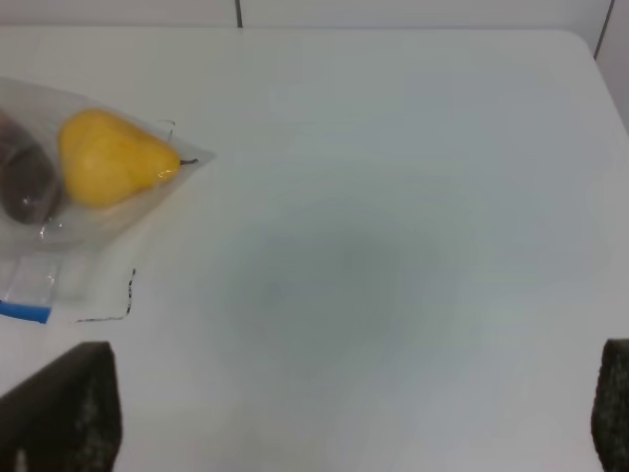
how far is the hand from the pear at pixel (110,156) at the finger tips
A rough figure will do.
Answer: The pear at pixel (110,156) is located 17 in from the end effector's fingertips.
